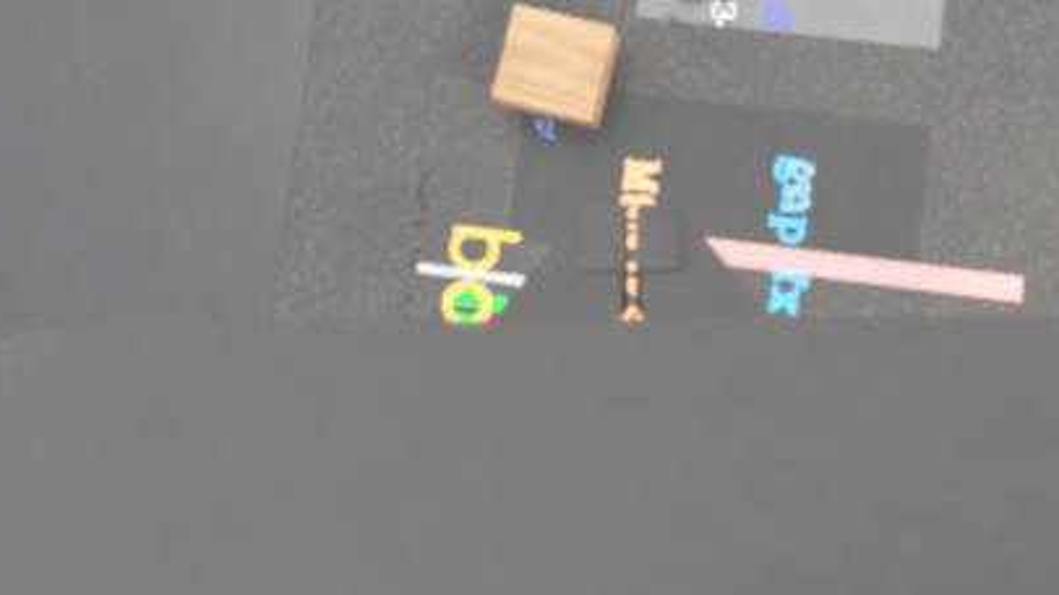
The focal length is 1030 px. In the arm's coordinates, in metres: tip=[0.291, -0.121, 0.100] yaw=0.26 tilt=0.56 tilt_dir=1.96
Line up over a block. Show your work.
Block: at (556, 66)
Where the gripper would land: (675, 241)
Offset right in the image ≈ -0.037 m
Offset up in the image ≈ 0.055 m
Image right, in the arm's axes = (cos(yaw), sin(yaw)) = (cos(0.26), sin(0.26)) = (0.966, 0.257)
Image up, in the arm's axes = (-sin(yaw), cos(yaw)) = (-0.257, 0.966)
Move = offset right * image right + offset up * image up = -0.037 * (0.966, 0.257) + 0.055 * (-0.257, 0.966) = (-0.050, 0.044) m
Target = tip + move = (0.291, -0.121) + (-0.050, 0.044) = (0.241, -0.077) m
Length of the move = sqrt((-0.050)^2 + 0.044^2) = 0.067 m
Lined up already (within 0.02 m)? 0.067 >= 0.02, so no
